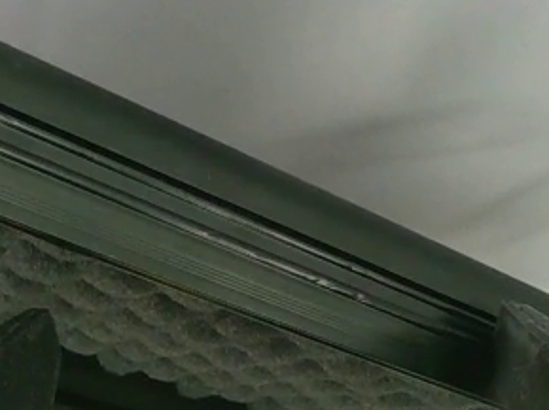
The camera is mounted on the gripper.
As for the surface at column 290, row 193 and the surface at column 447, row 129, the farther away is the surface at column 447, row 129.
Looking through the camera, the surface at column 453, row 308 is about 15cm away.
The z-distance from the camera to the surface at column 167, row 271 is 13cm.
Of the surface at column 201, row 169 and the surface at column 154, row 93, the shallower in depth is the surface at column 201, row 169.
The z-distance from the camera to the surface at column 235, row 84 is 27cm.
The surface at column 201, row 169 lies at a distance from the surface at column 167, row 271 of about 2cm.
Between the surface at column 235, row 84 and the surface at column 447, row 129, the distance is 8cm.
